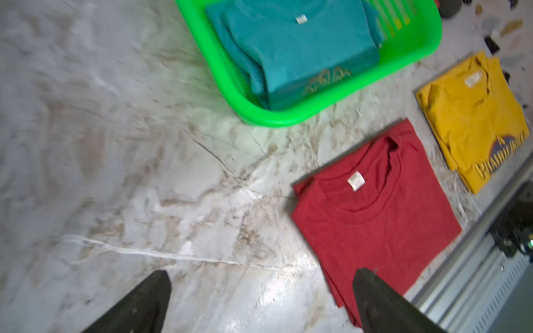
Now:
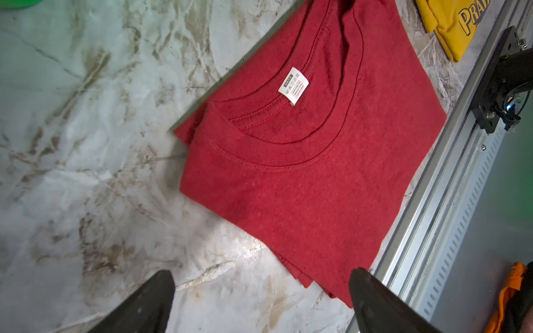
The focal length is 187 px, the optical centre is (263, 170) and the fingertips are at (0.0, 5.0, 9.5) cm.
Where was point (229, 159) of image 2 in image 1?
[316, 208]
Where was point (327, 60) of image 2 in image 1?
[377, 172]
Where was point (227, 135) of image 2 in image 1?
[318, 195]
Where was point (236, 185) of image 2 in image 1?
[316, 222]
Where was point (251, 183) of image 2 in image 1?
[324, 224]
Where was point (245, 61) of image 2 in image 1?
[333, 162]
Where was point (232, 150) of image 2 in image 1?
[318, 204]
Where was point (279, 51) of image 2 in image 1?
[351, 162]
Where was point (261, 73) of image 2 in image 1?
[340, 170]
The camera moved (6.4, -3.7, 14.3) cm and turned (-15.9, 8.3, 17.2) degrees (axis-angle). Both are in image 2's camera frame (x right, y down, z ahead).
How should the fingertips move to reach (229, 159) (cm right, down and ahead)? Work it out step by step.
Same point in image 1: (316, 208)
Lens distortion: small
Corrected for the turn = (316, 208) rotated by (15.9, -8.3, -17.2) degrees = (288, 143)
Shift in x = 288 - 229 = 59 px
Pixels from centre = 288 - 263 = 25 px
Depth = (focal length * move right - pixels from centre * move ahead) / shift = (187 * 6.4 - 25 * 14.3) / 59 = (1196.8 - 357.5) / 59 = 839.3 / 59 = 14.2 cm
Right of the camera = (x - centre x) * depth / focal length = (229 - 263) * 14.2 / 187 = -2.6 cm
Down from the camera = (y - centre y) * depth / focal length = (159 - 170) * 14.2 / 187 = -0.8 cm
Offset = (right, down, depth) - fingertips = (-2.6, -0.8, 14.2) - (0.0, 5.0, 9.5) = (-2.6, -5.8, 4.7) cm
Would closing now pinch that exact spot? no
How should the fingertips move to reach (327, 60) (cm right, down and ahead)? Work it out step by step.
Same point in image 1: (377, 172)
Lens distortion: small, but non-square pixels can throw off triangulation
Estimated depth ~ 18.3 cm
Right of the camera ~ 6.3 cm
Down from the camera ~ -10.2 cm
Offset = (right, down, depth) - fingertips = (6.3, -10.2, 18.3) - (0.0, 5.0, 9.5) = (6.3, -15.2, 8.8) cm
Would closing now pinch that exact spot? no
